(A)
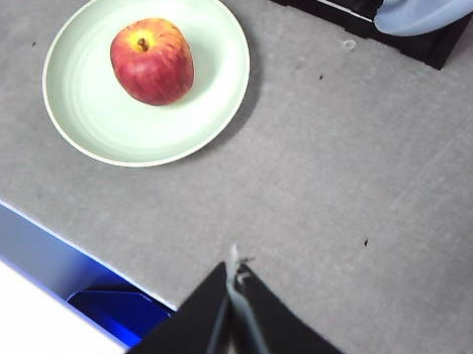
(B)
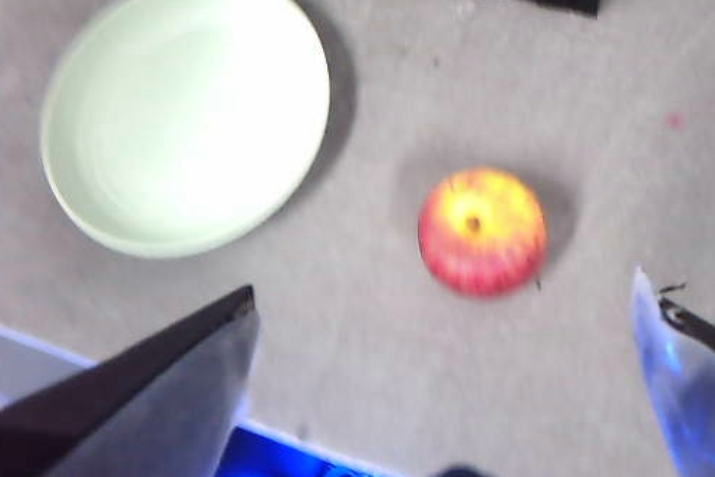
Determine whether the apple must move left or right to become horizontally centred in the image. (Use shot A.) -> Right
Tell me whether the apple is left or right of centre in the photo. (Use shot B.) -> Right
